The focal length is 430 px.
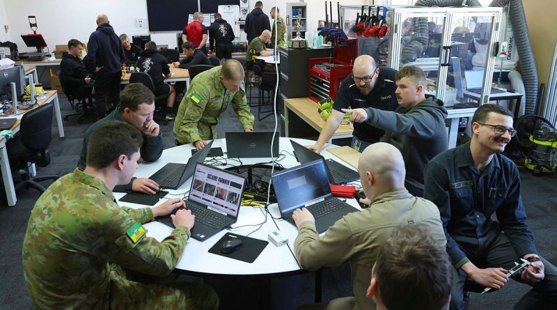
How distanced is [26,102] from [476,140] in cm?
467

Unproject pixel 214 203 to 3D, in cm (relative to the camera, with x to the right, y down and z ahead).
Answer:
(-33, 25, 220)

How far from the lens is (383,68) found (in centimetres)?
338

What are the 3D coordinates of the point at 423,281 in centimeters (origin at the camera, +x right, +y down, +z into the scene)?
(36, 31, 106)

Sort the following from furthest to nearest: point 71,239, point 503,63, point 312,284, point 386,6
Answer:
point 503,63 → point 386,6 → point 312,284 → point 71,239

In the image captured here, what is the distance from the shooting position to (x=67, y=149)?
539 cm

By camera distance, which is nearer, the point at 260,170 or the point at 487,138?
the point at 487,138

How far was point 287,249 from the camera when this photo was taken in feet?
6.34

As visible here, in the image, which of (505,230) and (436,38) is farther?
(436,38)

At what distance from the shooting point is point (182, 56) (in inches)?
358

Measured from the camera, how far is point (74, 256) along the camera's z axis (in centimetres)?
160

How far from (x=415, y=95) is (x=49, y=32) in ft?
30.4

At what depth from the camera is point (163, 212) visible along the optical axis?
2.16m

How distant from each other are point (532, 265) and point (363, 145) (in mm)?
1497

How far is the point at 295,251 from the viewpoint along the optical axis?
6.08ft

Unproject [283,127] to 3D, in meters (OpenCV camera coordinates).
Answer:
(0.05, -0.33, 5.11)

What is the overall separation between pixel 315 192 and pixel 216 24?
717cm

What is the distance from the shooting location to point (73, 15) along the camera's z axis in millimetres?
9547

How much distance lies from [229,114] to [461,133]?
356cm

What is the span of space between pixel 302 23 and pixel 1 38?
626 centimetres

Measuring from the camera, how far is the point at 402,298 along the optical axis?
3.45 feet

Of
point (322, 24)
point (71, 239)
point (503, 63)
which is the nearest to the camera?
point (71, 239)

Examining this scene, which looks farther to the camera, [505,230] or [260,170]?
[260,170]
